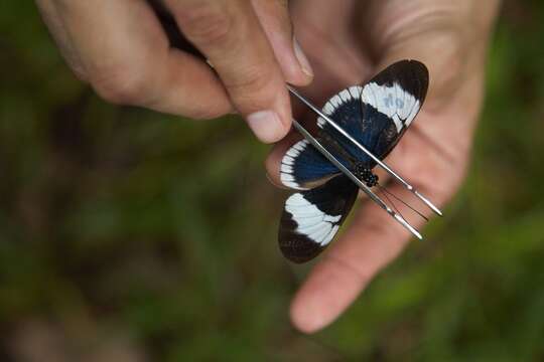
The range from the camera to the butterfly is 0.305 meters.
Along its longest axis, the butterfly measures 0.072 meters.
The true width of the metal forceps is 0.010 meters.
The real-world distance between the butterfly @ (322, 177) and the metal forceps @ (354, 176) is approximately 0.012 meters.
